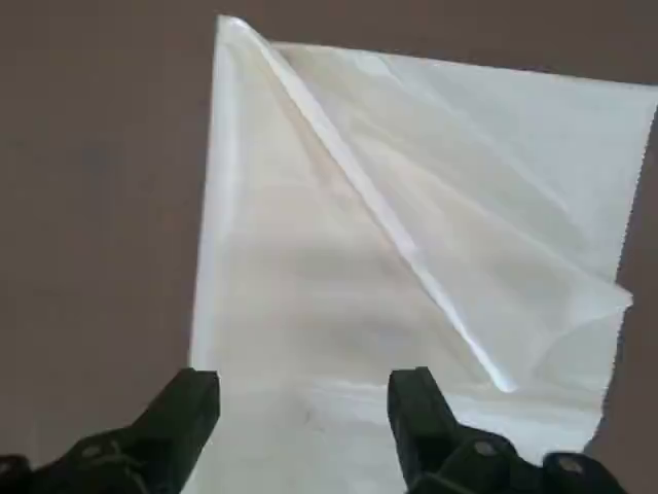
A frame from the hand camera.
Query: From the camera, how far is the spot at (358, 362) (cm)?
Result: Roughly 43.4 centimeters
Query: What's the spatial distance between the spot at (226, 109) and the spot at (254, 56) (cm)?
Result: Roughly 5.9 centimeters
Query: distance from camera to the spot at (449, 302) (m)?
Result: Roughly 0.424 meters
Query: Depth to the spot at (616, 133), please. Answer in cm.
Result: Roughly 40.3 centimeters
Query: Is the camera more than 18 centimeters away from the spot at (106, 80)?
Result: Yep
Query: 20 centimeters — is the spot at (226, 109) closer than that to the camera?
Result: Nope
